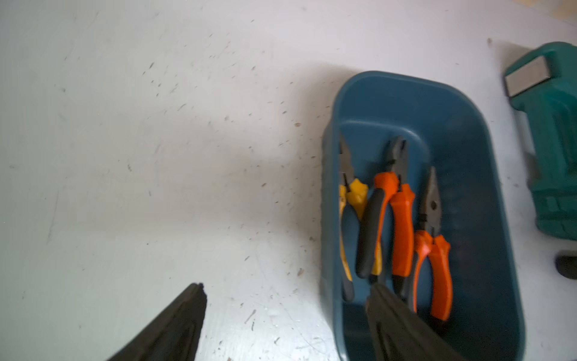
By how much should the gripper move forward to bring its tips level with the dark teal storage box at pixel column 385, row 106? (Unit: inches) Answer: 6.8 in
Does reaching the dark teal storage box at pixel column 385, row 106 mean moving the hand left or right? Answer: Right
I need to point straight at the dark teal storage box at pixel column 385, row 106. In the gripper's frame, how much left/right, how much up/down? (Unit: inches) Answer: 4.3 in to the right and 2.2 in up
